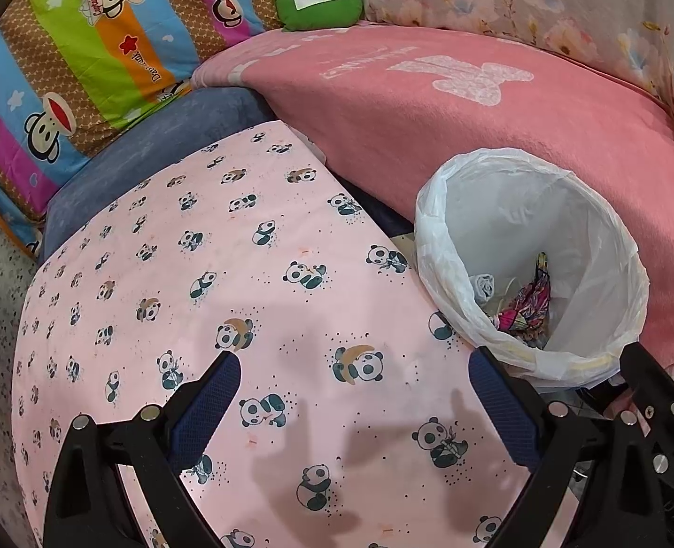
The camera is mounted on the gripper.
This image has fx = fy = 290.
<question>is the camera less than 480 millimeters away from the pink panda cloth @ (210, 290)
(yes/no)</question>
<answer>Yes.</answer>
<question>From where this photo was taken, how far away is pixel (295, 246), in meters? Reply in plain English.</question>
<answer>Pixel (295, 246) is at a depth of 0.265 meters.</answer>
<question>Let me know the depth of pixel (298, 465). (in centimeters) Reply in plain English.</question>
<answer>The depth of pixel (298, 465) is 15.9 centimeters.</answer>
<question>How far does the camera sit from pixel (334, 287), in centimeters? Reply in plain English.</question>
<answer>The depth of pixel (334, 287) is 23.3 centimeters.</answer>
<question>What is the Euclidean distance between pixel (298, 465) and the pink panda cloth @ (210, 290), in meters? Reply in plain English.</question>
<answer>The vector from pixel (298, 465) to the pink panda cloth @ (210, 290) has a length of 0.171 meters.</answer>
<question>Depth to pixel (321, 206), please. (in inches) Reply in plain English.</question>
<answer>The distance between the lens and pixel (321, 206) is 11.5 inches.</answer>
